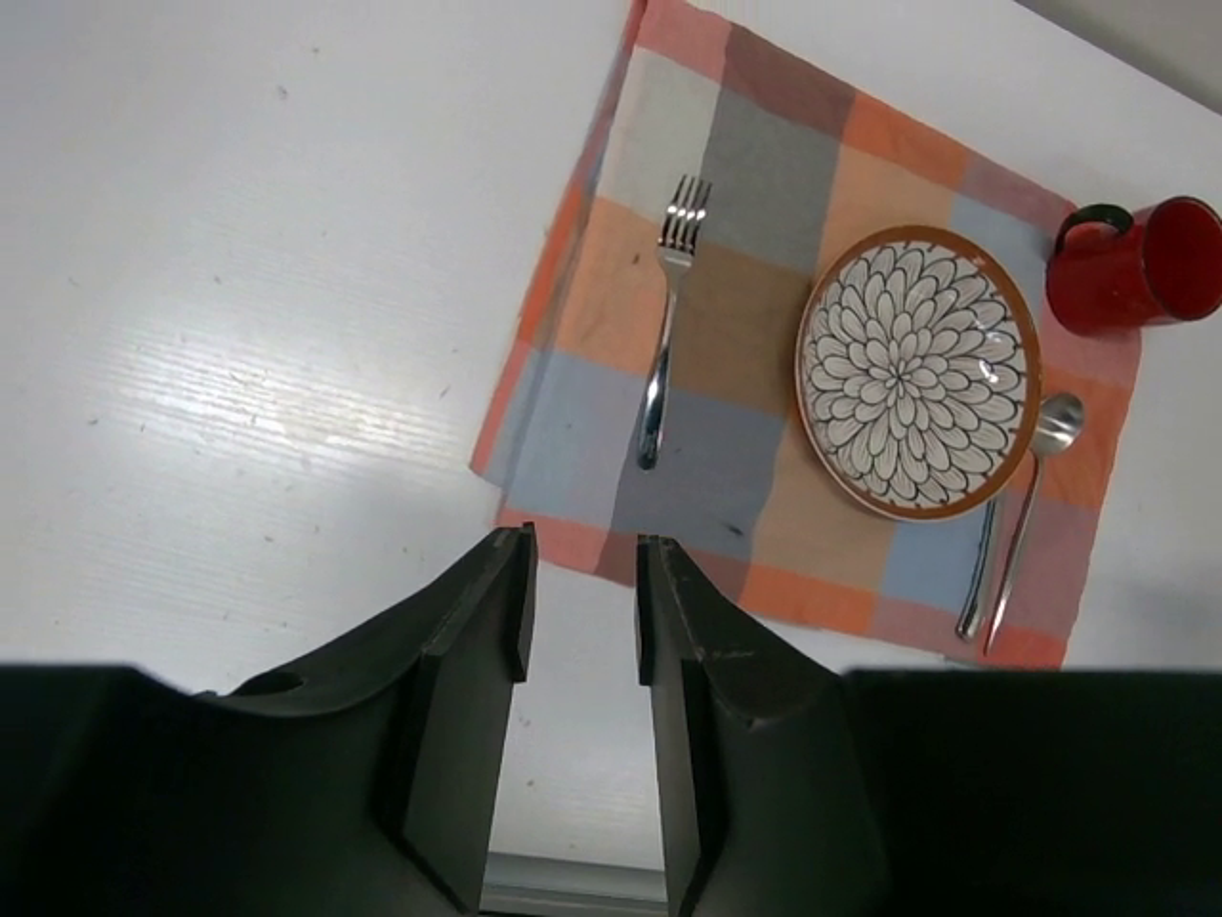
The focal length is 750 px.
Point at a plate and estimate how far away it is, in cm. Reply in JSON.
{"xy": [919, 344], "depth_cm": 54.9}
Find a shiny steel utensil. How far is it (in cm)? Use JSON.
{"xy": [684, 214], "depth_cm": 49.5}
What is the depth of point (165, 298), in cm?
41.2
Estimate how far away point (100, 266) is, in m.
0.402
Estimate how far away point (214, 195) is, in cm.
41.8
